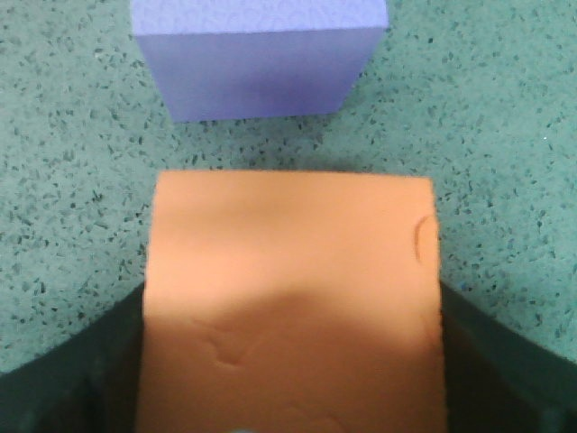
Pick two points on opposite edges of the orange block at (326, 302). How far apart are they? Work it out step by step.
Physical size ≈ 6.0 cm
Edge pixels: (143, 302), (439, 302)
Size in pixels = 439 − 143 = 296 px
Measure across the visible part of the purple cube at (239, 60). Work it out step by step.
Physical size ≈ 6.0 cm
Edge pixels: (146, 60), (367, 60)
Size in pixels = 367 − 146 = 221 px
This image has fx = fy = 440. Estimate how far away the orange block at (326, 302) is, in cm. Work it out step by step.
Distance from the camera = focal length × physical size ÷ size in pixels = 440 × 6.0 ÷ 296 = 8.9 cm
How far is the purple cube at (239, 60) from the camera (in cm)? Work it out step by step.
Distance from the camera = focal length × physical size ÷ size in pixels = 440 × 6.0 ÷ 221 = 11.9 cm
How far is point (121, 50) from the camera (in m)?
0.164
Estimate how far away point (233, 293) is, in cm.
9.0
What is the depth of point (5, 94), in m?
0.157
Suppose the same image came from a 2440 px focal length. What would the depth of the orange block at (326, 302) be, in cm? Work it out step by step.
Distance from the camera = focal length × physical size ÷ size in pixels = 2440 × 6.0 ÷ 296 = 49.5 cm
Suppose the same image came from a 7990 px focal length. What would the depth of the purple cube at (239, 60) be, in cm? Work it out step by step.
Distance from the camera = focal length × physical size ÷ size in pixels = 7990 × 6.0 ÷ 221 = 216.9 cm
